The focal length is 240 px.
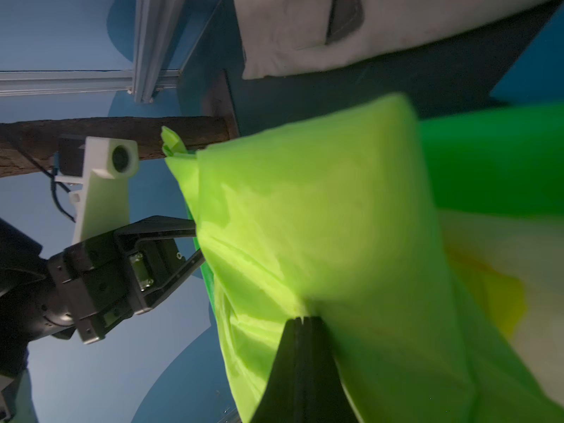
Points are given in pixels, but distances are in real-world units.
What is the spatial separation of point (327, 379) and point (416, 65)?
0.461 feet

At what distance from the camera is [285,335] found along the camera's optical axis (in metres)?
0.08

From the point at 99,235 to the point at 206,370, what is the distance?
30.64 inches

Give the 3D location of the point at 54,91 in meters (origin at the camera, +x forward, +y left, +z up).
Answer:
(0.512, 0.478, 0.235)

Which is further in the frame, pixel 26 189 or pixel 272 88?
pixel 26 189

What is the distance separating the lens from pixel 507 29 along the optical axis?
3.53 inches

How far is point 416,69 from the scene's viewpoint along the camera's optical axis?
0.12 metres

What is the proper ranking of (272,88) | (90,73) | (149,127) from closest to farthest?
(272,88) < (149,127) < (90,73)

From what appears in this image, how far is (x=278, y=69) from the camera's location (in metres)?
0.21

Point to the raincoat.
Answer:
(320, 226)

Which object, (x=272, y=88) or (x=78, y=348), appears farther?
(x=78, y=348)

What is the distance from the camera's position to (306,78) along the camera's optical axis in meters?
0.19

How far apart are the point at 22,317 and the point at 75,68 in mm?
497

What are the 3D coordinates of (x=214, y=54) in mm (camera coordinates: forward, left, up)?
(356, 102, 220)

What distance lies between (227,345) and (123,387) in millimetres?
760

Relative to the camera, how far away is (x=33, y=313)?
20.7cm

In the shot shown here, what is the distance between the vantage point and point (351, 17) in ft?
0.45

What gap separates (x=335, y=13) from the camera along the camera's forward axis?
147 mm
